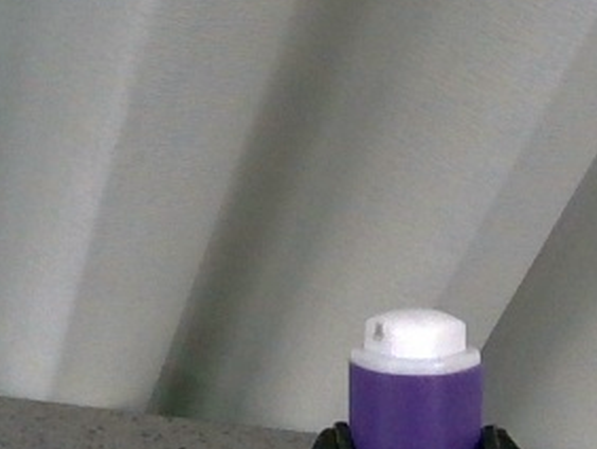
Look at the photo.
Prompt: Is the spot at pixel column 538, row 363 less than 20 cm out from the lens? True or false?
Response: False.

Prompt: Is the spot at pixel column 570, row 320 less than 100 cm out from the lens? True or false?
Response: True.

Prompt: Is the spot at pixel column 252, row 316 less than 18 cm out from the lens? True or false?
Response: False.

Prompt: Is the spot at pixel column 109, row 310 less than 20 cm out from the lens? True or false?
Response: False.

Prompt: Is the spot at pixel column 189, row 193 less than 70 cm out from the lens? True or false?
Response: True.

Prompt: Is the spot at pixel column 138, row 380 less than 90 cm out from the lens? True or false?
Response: True.

